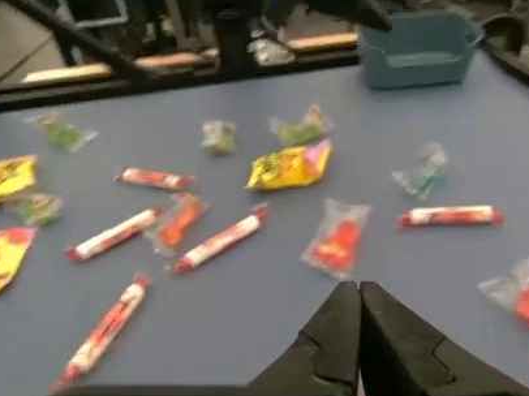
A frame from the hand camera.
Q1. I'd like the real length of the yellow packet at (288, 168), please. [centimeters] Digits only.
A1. 7.3

